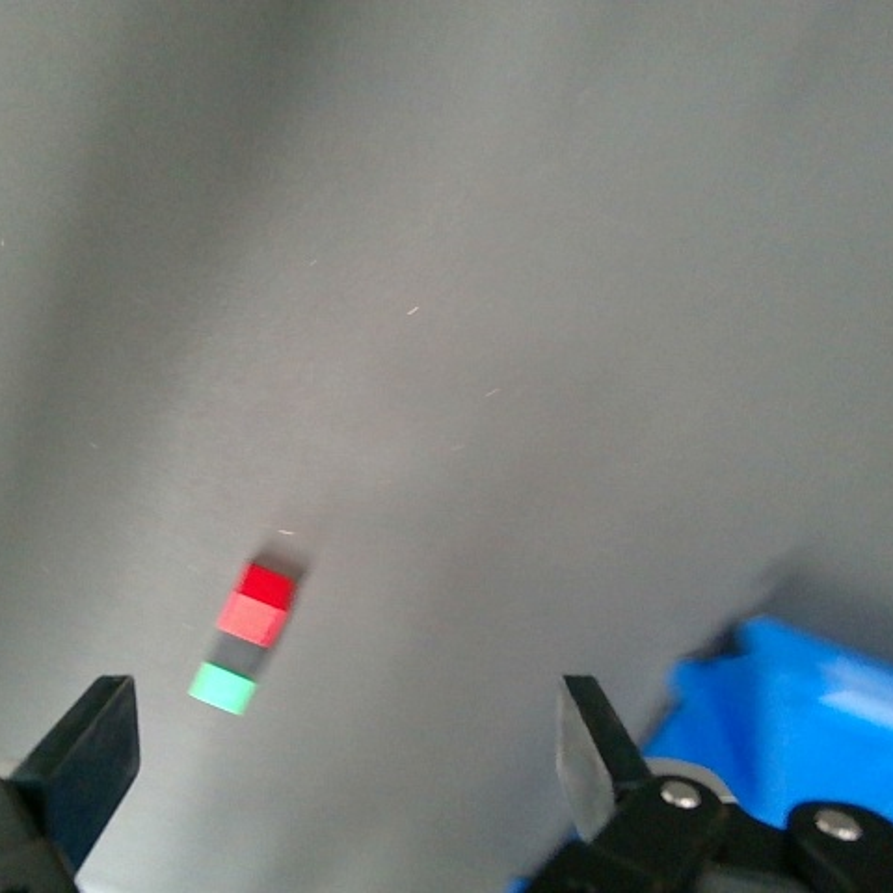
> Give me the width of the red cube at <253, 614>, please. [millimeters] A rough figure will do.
Close to 40 mm.
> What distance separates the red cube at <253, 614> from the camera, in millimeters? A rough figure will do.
It's about 480 mm away.
